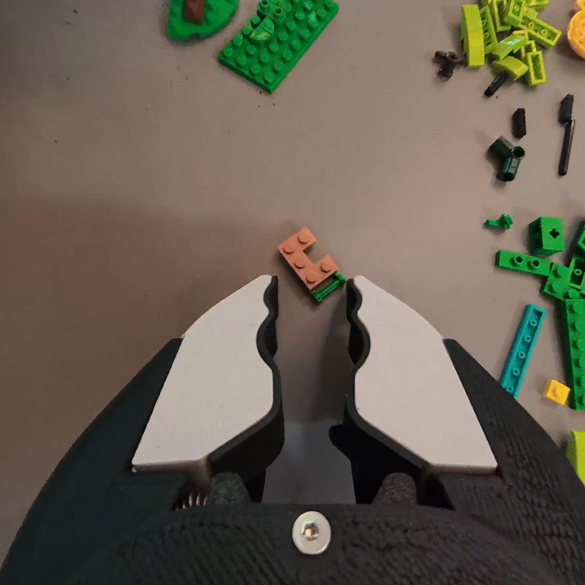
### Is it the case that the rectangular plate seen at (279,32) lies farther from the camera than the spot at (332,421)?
yes

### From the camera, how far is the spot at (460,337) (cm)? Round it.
14 centimetres

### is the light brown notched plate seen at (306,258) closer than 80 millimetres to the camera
no

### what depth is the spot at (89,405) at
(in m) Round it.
0.14 metres

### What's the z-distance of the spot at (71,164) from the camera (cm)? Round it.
16 centimetres

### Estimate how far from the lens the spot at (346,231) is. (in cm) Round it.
16 centimetres

